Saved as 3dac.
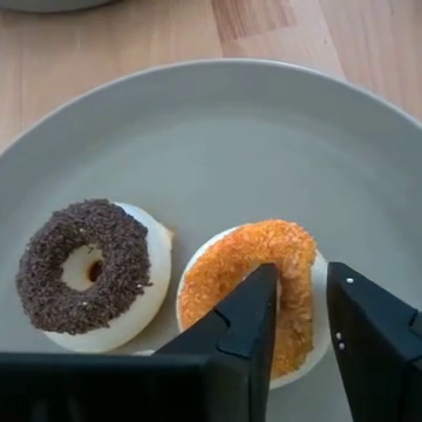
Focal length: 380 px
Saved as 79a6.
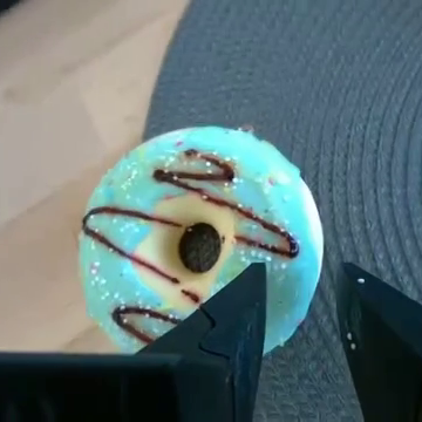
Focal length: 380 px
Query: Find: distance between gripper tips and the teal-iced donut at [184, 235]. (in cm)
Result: 4.4
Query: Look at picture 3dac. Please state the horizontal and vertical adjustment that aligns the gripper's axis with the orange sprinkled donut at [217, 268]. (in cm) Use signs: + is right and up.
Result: [-2.0, +0.6]
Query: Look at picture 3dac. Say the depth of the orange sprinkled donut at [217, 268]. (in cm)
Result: 10.4
